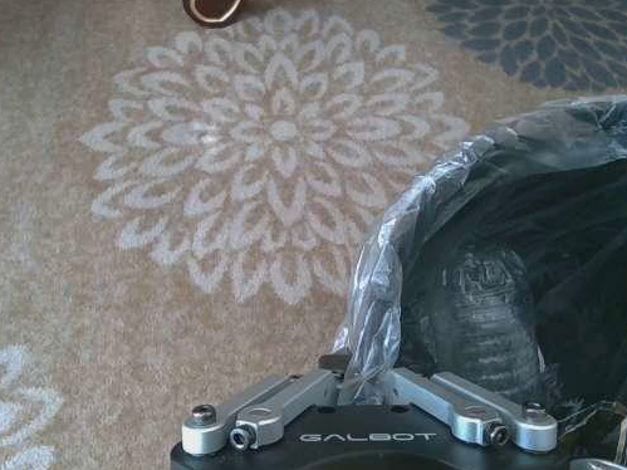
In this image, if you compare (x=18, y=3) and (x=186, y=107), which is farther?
(x=18, y=3)

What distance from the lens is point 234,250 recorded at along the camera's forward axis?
0.514 metres

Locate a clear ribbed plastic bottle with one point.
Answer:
[488,311]

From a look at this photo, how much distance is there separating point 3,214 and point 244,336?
288mm

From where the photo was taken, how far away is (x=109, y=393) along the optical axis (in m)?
0.436

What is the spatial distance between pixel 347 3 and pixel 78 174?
443 millimetres

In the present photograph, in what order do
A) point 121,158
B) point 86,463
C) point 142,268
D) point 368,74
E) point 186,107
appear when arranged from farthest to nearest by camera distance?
point 368,74 > point 186,107 > point 121,158 > point 142,268 > point 86,463

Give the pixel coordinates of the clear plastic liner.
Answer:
[390, 270]

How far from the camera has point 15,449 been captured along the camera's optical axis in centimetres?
41.0

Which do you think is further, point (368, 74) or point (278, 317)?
point (368, 74)

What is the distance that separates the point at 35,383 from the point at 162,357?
0.361ft

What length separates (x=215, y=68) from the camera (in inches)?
25.32

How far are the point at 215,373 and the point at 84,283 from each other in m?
0.160

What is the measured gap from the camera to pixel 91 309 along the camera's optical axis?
18.66 inches

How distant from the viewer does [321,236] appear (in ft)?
1.728

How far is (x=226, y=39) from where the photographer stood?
0.671 meters

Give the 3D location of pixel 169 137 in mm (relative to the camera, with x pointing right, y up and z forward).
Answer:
(-168, 113, 583)

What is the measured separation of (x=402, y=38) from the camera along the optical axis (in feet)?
2.266

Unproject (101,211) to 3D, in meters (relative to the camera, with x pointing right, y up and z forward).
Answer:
(-0.224, 0.024, 0.529)
